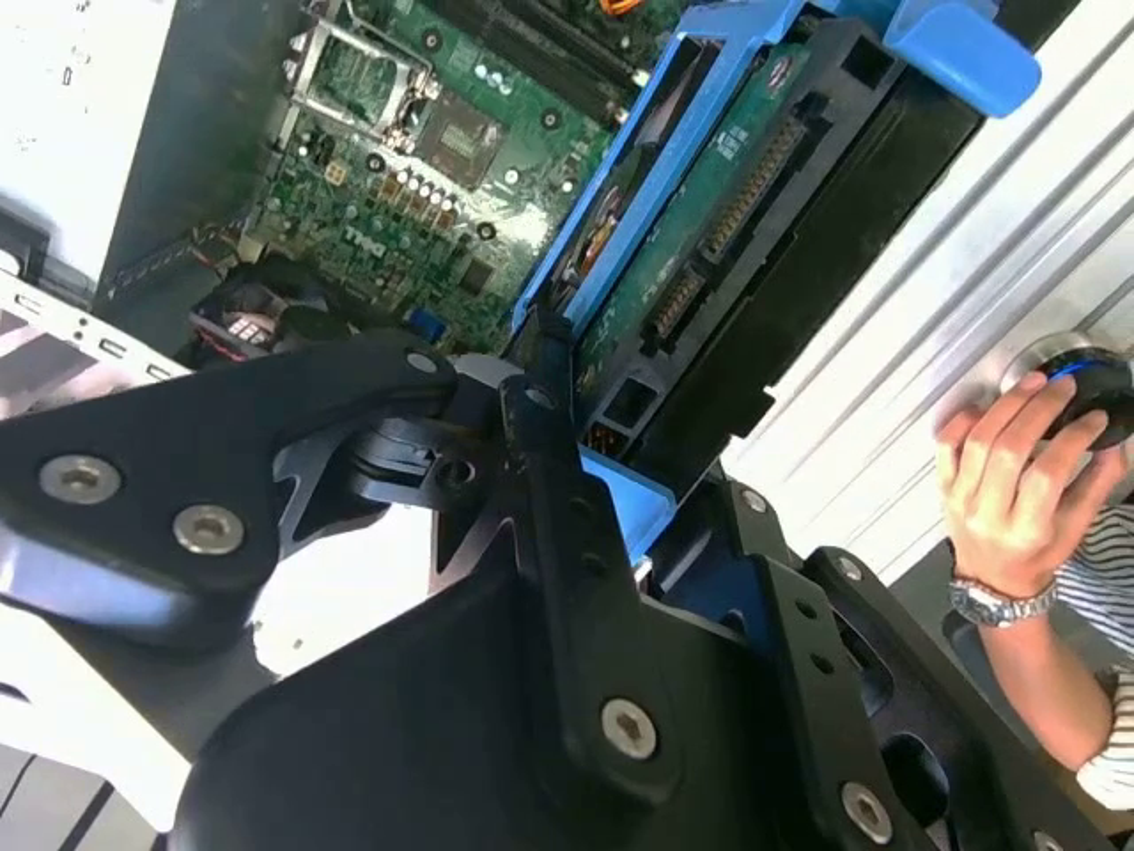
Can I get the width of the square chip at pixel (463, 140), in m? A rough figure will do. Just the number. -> 0.04
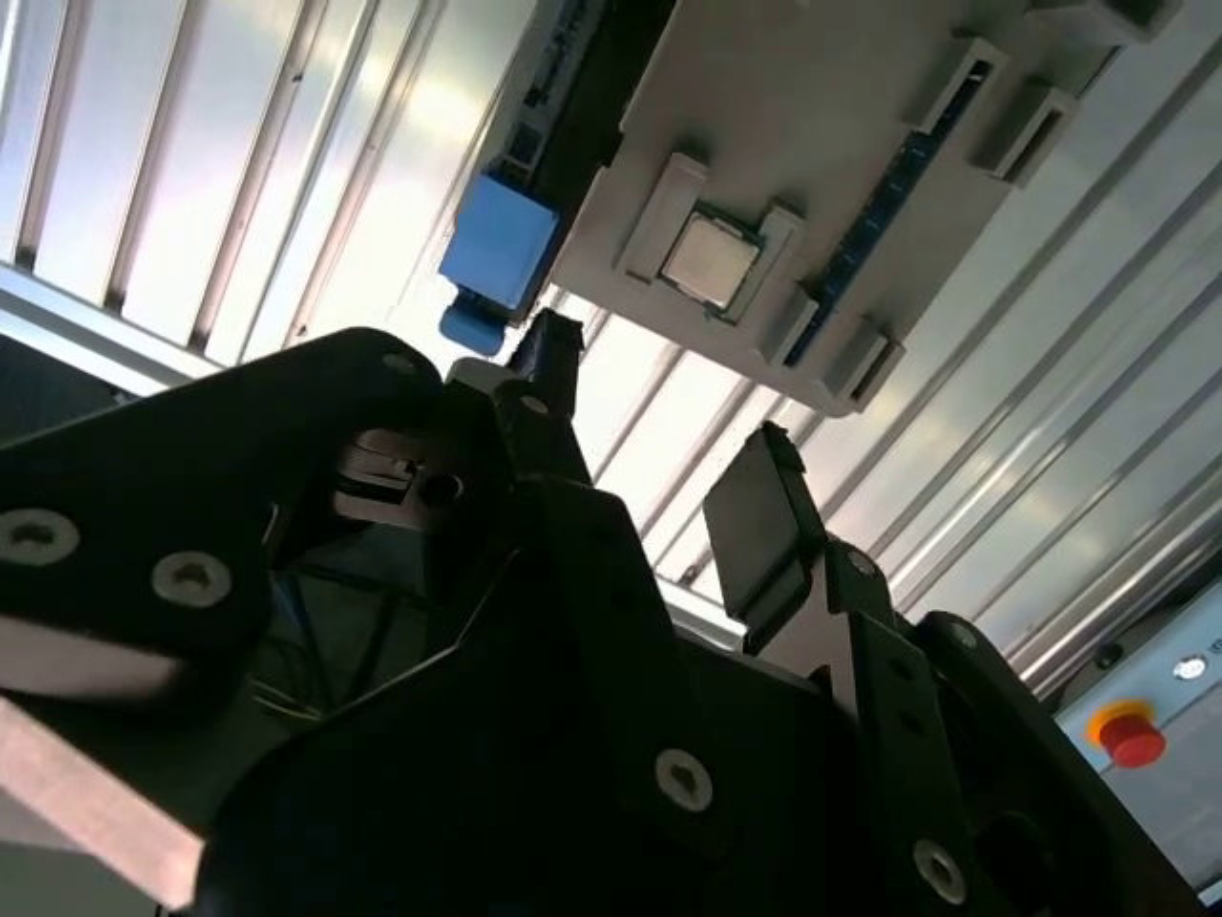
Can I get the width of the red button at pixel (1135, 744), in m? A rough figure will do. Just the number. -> 0.03
